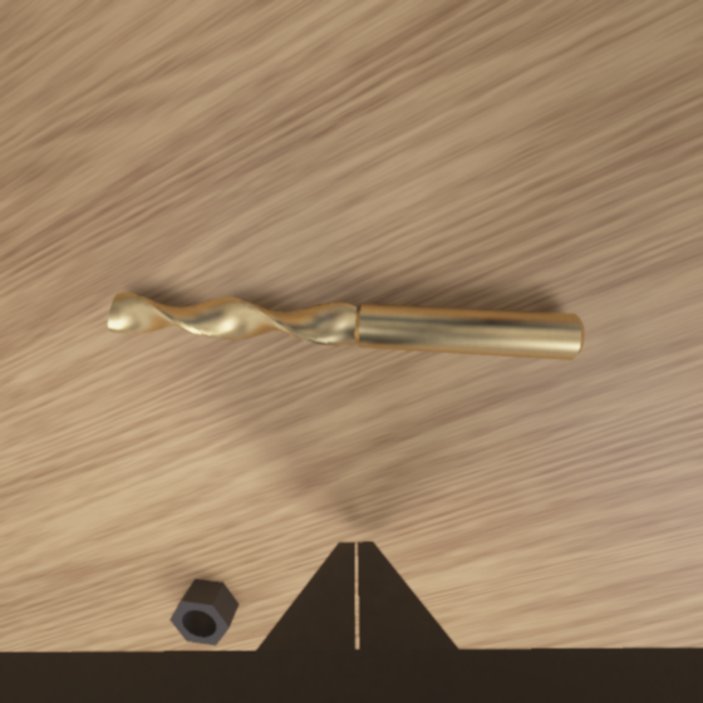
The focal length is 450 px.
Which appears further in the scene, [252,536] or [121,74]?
[252,536]

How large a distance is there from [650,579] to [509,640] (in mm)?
52

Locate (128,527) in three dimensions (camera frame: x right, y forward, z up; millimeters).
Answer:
(-80, 160, -64)

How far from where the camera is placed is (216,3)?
10.5 cm

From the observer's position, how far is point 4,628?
18.6cm

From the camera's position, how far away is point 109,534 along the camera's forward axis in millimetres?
162

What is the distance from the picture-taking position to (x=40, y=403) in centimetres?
14.7

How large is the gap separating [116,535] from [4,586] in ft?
0.202

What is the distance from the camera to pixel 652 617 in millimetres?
146

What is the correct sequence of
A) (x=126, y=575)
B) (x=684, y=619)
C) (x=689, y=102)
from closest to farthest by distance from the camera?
1. (x=689, y=102)
2. (x=684, y=619)
3. (x=126, y=575)

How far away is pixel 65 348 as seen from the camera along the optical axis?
5.49 inches

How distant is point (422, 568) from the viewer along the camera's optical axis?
15.1 cm

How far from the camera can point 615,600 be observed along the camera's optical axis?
0.479ft

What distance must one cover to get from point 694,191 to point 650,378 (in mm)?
48

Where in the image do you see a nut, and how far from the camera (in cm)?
(209, 601), 15.5 cm

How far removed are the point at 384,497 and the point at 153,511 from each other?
8.2cm

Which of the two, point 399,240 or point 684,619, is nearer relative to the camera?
point 399,240

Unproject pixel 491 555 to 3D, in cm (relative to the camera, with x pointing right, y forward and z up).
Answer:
(4.6, 14.6, -6.7)
